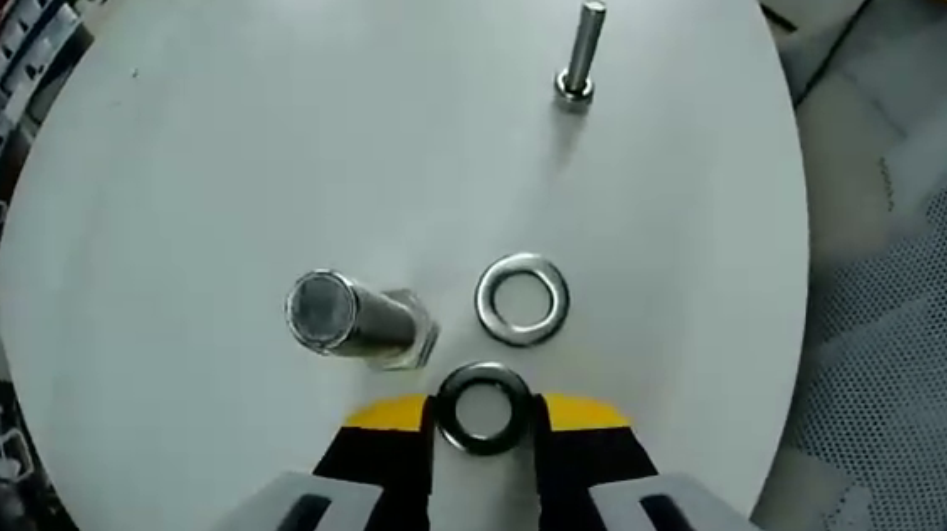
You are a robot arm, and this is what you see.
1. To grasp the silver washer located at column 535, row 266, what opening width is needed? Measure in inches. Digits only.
1.4
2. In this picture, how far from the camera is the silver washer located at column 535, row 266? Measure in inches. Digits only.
5.6
